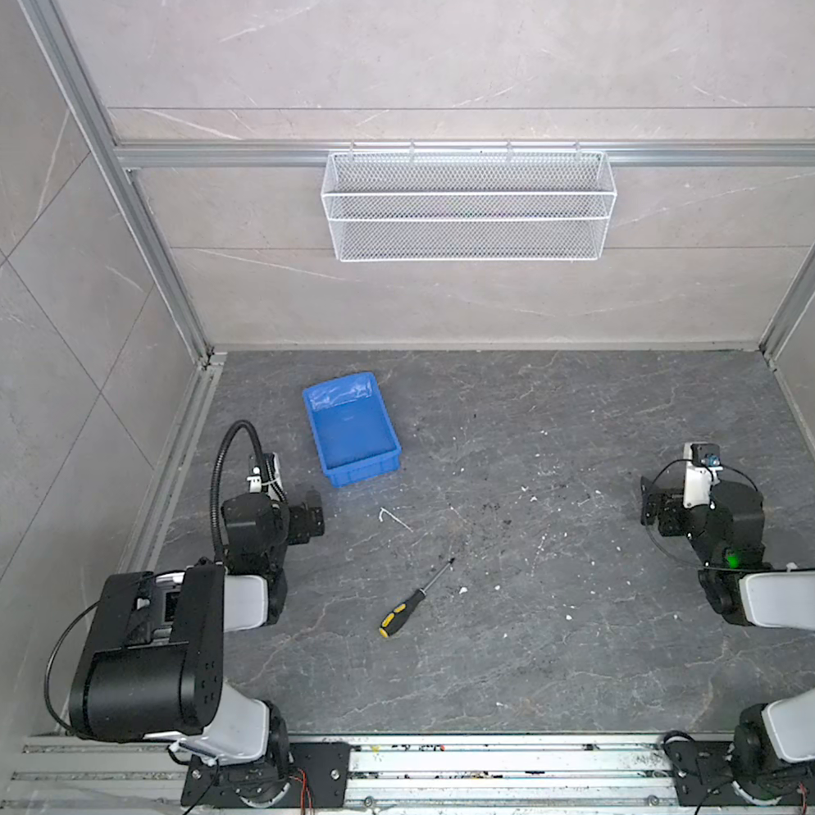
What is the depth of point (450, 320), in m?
1.22
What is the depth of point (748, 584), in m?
0.68
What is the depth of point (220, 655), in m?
0.50
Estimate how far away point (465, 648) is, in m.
0.85
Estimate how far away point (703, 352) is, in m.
1.24
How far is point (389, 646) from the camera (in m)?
0.85
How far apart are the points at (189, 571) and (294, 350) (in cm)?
78.9
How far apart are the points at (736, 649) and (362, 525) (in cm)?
58.9
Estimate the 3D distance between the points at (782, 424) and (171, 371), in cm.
117.4
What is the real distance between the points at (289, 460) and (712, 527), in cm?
69.6
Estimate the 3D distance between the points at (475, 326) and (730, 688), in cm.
76.3
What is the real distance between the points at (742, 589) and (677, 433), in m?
0.46
